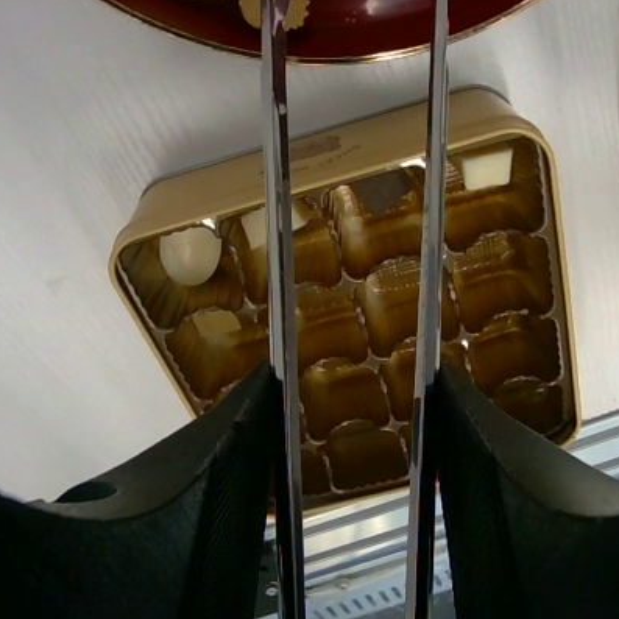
Distance from the jaw tips to the plate located at column 371, row 13 along the approach axis? Measure in cm.
16.5 centimetres
If I wanted my jaws lined up with the plate located at column 371, row 13, how far would I slide sideways? Measure in cm.
right: 0.6 centimetres
